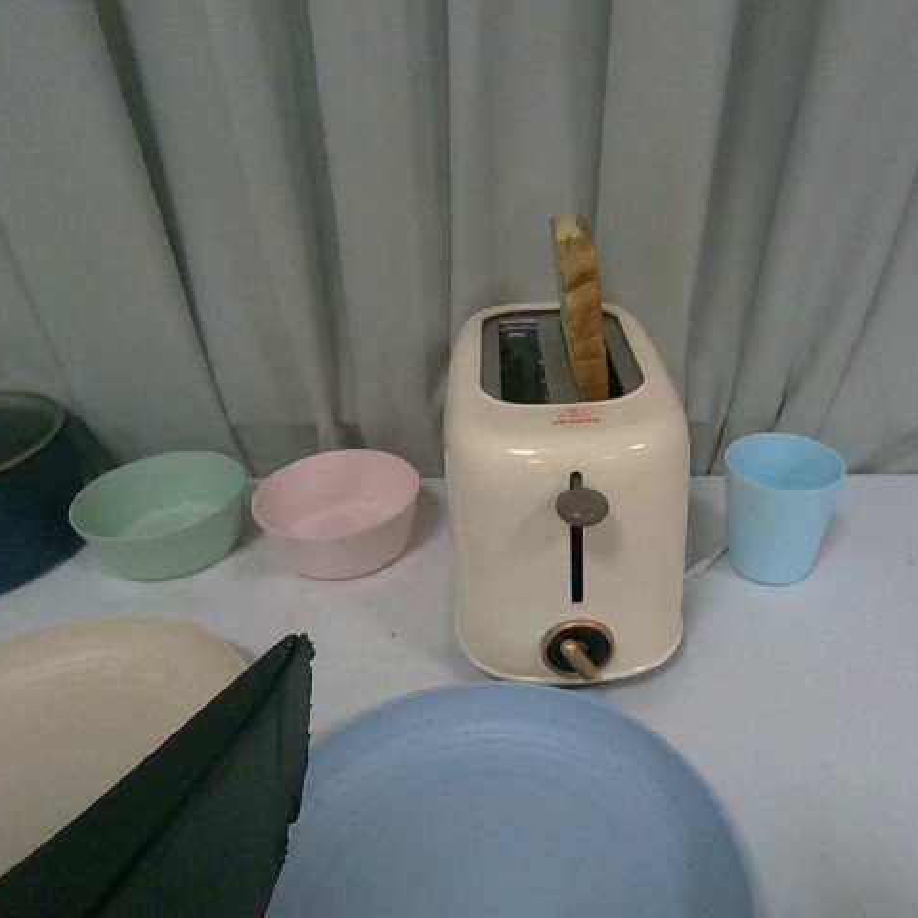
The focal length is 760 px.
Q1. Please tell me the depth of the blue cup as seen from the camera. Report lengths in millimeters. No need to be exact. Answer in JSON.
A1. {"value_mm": 481}

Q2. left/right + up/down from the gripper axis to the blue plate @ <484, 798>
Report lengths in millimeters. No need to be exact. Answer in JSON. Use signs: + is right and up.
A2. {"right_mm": -31, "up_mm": -254}

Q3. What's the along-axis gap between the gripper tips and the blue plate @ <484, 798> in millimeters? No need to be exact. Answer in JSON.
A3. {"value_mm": 163}

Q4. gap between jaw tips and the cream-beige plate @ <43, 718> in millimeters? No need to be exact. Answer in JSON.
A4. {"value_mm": 442}

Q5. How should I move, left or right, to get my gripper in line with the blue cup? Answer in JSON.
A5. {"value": "right"}

